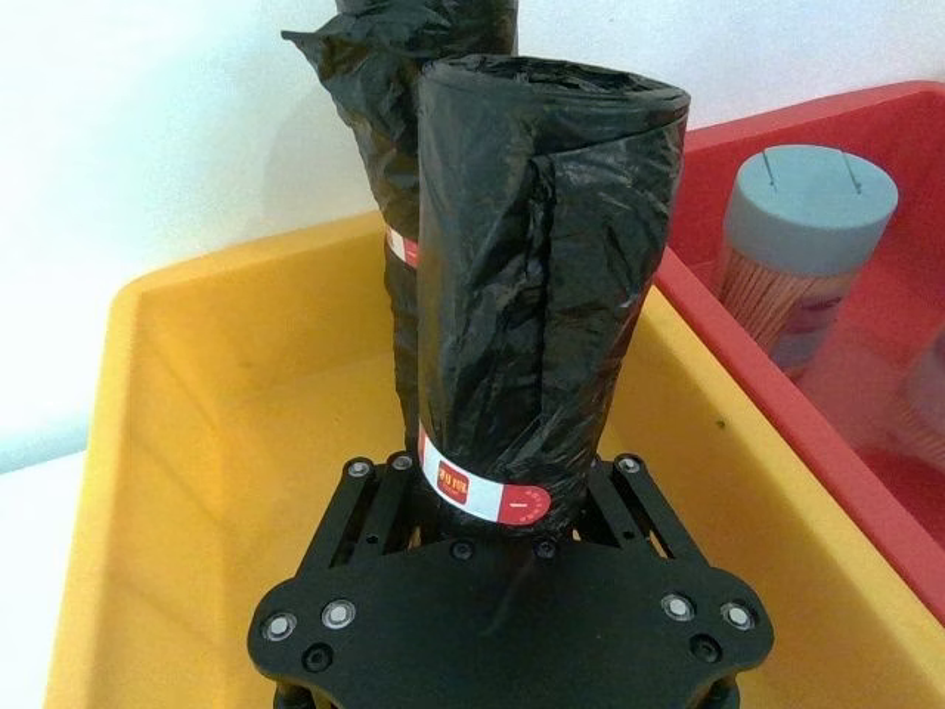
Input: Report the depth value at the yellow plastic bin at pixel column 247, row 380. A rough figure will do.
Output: about 26 cm
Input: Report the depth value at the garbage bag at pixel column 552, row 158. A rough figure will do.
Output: about 8 cm
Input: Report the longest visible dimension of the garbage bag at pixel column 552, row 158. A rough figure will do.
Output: about 9 cm
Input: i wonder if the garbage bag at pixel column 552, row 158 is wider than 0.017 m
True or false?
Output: true
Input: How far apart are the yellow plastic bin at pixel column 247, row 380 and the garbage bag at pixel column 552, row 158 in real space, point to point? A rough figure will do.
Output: about 21 cm
